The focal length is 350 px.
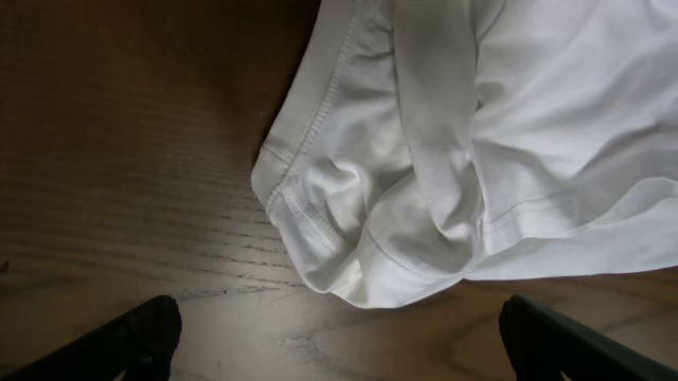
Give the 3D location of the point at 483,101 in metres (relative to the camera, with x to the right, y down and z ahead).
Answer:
(0.074, -0.048, 0.180)

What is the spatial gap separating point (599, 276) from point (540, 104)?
148mm

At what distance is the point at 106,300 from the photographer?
0.186 meters

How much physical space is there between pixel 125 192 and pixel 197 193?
3.5cm

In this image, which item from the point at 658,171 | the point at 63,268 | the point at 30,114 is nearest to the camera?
the point at 30,114

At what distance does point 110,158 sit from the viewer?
16.6cm

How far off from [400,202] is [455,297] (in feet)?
0.289

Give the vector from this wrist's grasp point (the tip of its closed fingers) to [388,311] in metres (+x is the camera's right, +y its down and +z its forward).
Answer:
(0.031, 0.043, 0.125)

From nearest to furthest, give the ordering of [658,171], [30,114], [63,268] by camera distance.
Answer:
[30,114], [63,268], [658,171]

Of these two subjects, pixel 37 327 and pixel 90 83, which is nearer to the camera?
pixel 90 83

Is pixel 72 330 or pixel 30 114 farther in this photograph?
pixel 72 330

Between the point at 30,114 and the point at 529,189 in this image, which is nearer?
the point at 30,114

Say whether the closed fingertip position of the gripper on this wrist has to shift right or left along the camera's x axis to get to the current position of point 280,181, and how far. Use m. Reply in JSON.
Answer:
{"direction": "left", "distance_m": 0.032}

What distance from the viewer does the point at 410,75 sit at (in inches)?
6.97

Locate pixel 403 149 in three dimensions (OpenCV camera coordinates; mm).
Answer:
(34, -23, 191)

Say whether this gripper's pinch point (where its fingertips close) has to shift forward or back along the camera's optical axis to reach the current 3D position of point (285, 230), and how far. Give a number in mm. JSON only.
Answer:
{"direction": "forward", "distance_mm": 97}

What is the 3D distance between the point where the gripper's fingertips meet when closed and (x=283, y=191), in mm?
102

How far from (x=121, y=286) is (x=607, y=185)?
281 mm

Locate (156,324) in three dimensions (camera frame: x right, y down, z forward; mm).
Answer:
(-45, 33, 84)

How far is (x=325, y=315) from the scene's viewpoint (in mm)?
213

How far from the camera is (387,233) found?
185 millimetres

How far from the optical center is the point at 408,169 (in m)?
0.195

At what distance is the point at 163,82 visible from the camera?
0.161 metres

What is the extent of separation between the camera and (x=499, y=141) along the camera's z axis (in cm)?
18.6

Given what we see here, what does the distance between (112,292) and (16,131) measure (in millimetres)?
91

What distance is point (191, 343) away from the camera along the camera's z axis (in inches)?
7.94

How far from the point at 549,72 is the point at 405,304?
148 mm
